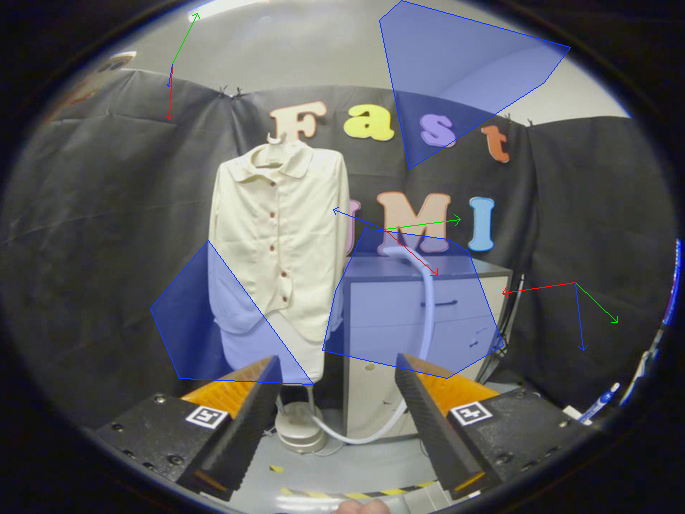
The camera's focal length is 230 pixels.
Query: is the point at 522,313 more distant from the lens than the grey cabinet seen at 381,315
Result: Yes.
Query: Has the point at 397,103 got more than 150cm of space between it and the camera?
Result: No.
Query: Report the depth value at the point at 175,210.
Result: Depth: 67.9cm.
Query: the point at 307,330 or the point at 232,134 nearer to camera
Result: The point at 307,330, I think.
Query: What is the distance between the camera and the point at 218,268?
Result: About 65.4cm.
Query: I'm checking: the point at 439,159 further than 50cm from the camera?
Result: Yes.
